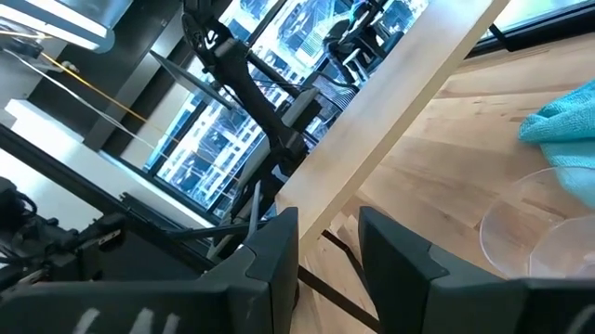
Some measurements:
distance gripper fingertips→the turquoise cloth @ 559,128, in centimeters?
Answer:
around 27.2 centimeters
